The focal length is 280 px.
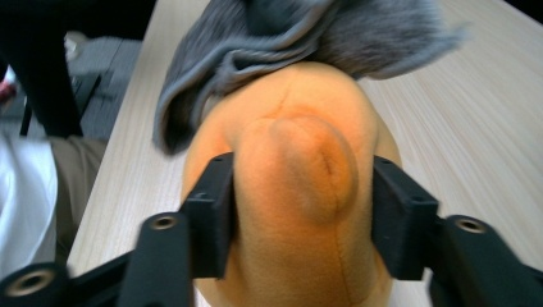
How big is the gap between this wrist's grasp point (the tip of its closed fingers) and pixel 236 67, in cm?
5.2

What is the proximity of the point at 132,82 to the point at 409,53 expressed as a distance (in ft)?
0.897

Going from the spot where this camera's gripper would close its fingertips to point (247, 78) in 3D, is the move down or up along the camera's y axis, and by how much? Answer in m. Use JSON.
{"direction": "up", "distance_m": 0.038}

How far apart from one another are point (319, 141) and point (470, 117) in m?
0.287

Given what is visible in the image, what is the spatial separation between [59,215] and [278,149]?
303mm

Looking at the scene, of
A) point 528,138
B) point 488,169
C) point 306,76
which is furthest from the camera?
point 528,138

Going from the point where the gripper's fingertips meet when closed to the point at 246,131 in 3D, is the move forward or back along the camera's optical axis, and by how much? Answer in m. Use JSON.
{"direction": "back", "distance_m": 0.024}

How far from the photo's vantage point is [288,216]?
7.5 centimetres

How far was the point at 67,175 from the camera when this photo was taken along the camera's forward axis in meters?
0.295

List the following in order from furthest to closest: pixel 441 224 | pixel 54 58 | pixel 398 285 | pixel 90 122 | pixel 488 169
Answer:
pixel 90 122
pixel 54 58
pixel 488 169
pixel 398 285
pixel 441 224

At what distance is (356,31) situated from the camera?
0.110 meters

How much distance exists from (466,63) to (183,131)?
37.8 centimetres

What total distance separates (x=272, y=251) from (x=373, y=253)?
33 mm

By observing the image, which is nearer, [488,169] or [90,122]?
[488,169]

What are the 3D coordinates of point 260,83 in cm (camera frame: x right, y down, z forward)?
(-0.4, -2.6, 10.6)

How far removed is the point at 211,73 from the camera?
129mm

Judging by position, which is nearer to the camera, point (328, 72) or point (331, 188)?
point (331, 188)

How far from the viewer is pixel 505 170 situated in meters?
0.241

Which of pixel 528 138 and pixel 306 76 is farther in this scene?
pixel 528 138

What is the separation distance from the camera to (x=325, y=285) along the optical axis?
77 millimetres

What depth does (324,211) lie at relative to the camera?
0.075m

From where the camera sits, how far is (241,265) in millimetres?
82

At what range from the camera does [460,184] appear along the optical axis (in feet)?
0.748

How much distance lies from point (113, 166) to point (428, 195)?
22.3 cm

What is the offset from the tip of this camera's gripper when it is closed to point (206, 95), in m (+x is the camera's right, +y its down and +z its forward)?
(-0.040, -0.035, 0.023)

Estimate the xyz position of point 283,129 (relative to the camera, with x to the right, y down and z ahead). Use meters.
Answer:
(0.003, -0.007, 0.077)

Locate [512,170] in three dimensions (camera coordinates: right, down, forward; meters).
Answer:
(0.211, 0.015, 0.242)
